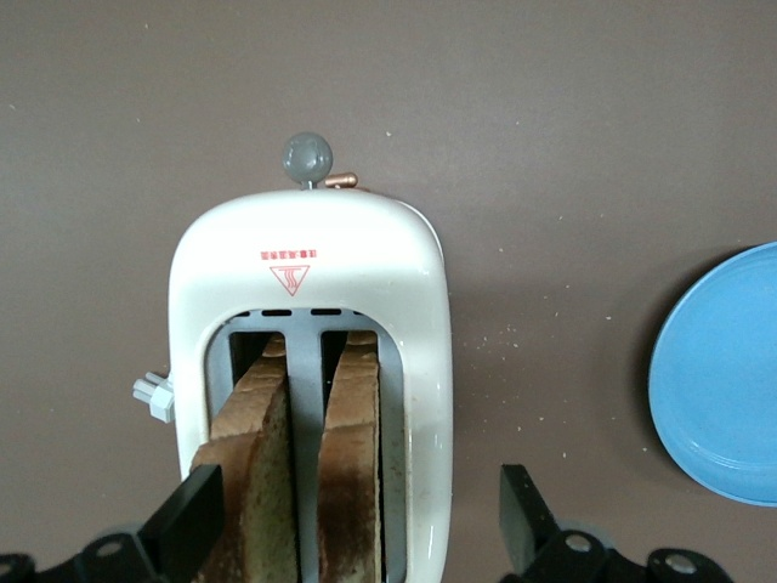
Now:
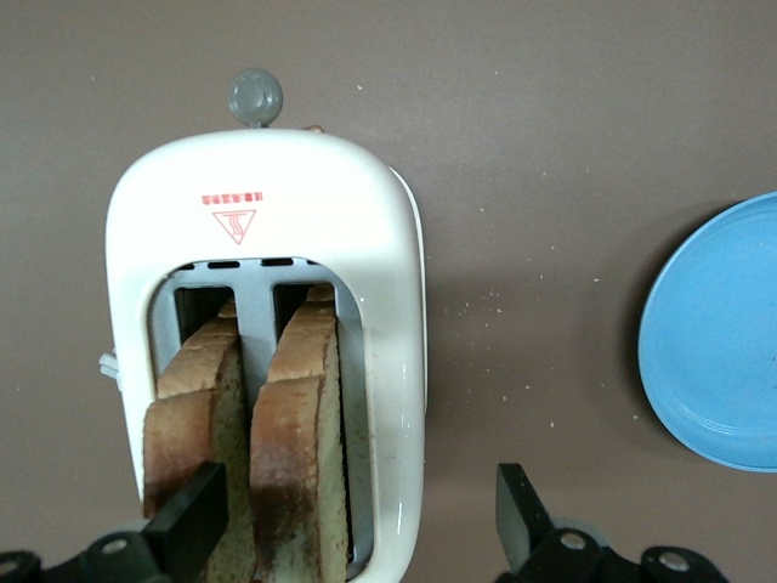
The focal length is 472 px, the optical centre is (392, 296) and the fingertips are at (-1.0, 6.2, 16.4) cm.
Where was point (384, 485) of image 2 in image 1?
[418, 518]
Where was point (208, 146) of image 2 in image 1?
[266, 206]
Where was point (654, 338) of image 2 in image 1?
[664, 373]
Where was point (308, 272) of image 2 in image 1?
[354, 321]
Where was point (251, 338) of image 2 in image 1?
[299, 379]
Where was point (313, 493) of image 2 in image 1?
[372, 533]
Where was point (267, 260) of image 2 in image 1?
[317, 310]
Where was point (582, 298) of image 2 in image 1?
[595, 334]
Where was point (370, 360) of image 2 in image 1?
[410, 403]
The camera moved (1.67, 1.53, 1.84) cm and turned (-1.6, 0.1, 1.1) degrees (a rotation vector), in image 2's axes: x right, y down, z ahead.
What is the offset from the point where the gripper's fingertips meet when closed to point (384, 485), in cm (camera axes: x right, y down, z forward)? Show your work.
Match in image 1: (418, 518)
Lens distortion: small
With the camera's turn undone = (418, 518) rotated by (1.6, -0.1, -1.1) degrees = (421, 502)
Disparity in x = 421 - 384 = 37 px
Pixels from centre = 421 - 392 = 29 px
Depth = (focal length × move right - pixels from centre × move ahead) / disparity = (472 × 1.67 - 29 × 1.84) / 37 = (788.24 - 53.36) / 37 = 734.88 / 37 = 19.9 cm
Right of the camera = (x - centre x) × depth / focal length = (384 - 392) × 19.9 / 472 = -0.3 cm
Down from the camera = (y - centre y) × depth / focal length = (485 - 296) × 19.9 / 472 = 8.0 cm
Offset = (right, down, depth) - fingertips = (-0.3, 8.0, 19.9) - (-1.0, 6.2, 16.4) = (0.7, 1.8, 3.5) cm
Between the fingers? no
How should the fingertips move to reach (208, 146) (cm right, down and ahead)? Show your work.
Match in image 1: (266, 206)
Lens distortion: small
With the camera's turn undone = (266, 206) rotated by (1.6, -0.1, -1.1) degrees = (263, 195)
Disparity in x = 263 - 208 = 55 px
Pixels from centre = 263 - 392 = -129 px
Depth = (focal length × move right - pixels from centre × move ahead) / disparity = (472 × 1.67 - (-129) × 1.84) / 55 = (788.24 - (-237.36)) / 55 = 1025.6 / 55 = 18.6 cm
Right of the camera = (x - centre x) × depth / focal length = (208 - 392) × 18.6 / 472 = -7.3 cm
Down from the camera = (y - centre y) × depth / focal length = (146 - 296) × 18.6 / 472 = -5.9 cm
Offset = (right, down, depth) - fingertips = (-7.3, -5.9, 18.6) - (-1.0, 6.2, 16.4) = (-6.3, -12.1, 2.2) cm
Between the fingers? no
